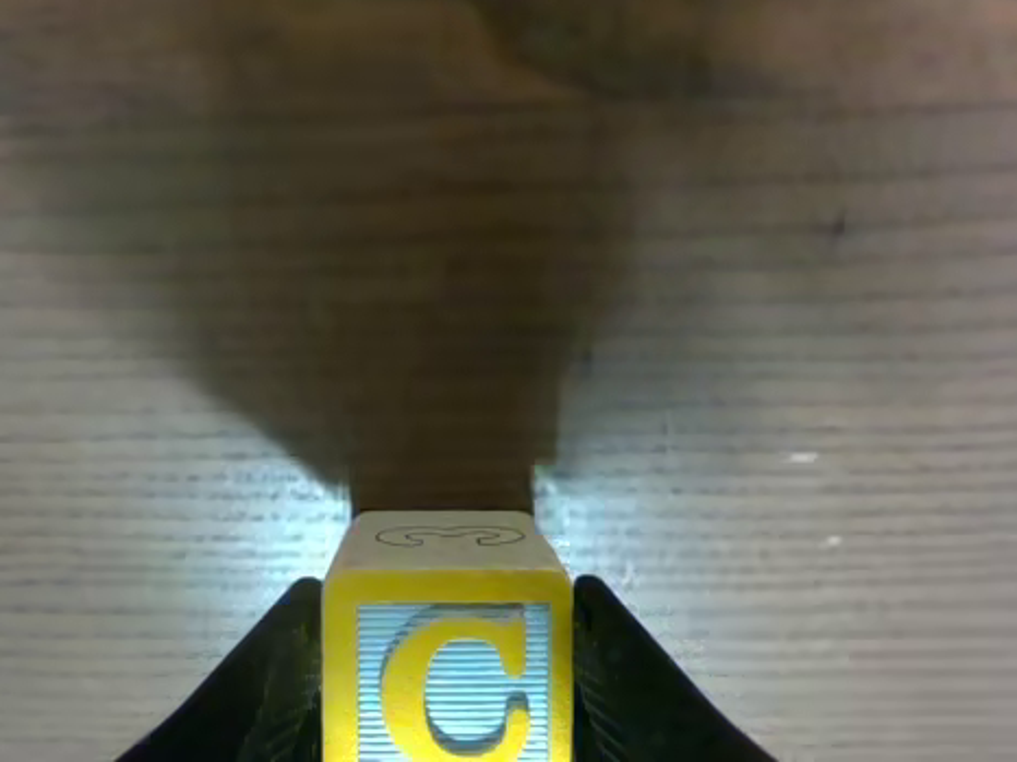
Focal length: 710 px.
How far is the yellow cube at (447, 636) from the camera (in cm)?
8.1
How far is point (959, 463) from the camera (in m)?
0.11
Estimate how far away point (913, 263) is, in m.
0.10
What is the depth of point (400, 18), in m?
0.09
